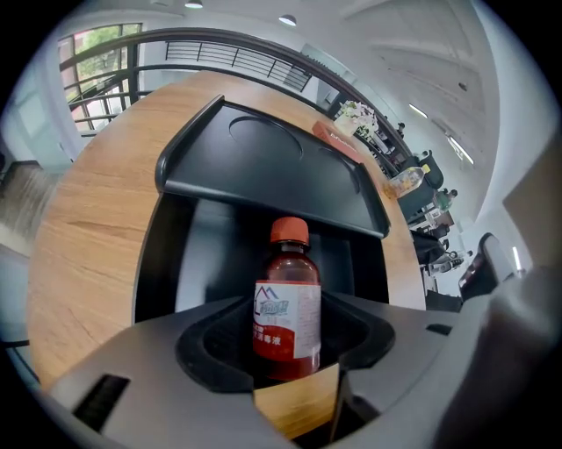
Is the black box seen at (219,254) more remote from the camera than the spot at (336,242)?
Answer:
no
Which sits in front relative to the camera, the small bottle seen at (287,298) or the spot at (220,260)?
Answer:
It looks like the small bottle seen at (287,298) is nearer.
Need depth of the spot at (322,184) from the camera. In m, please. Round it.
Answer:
Roughly 0.14m from the viewpoint.
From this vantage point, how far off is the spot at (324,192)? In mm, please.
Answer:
That's 131mm.
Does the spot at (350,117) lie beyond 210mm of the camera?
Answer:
yes
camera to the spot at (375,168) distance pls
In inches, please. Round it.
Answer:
It's 22in away.
